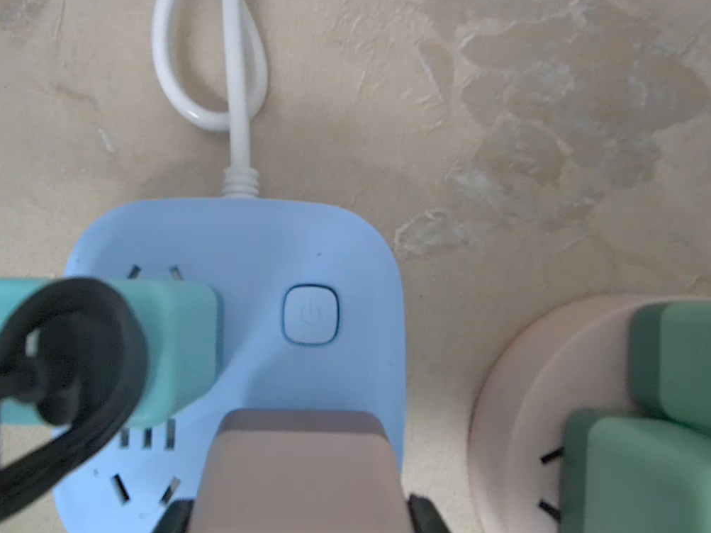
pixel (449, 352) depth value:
16 centimetres.
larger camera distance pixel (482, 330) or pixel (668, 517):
Pixel (482, 330).
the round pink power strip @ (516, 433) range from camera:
14 centimetres.
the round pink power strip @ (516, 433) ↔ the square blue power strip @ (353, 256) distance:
6 centimetres.
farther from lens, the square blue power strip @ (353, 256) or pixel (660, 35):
Pixel (660, 35).
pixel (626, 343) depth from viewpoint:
14 centimetres.
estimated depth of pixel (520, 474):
14 centimetres.
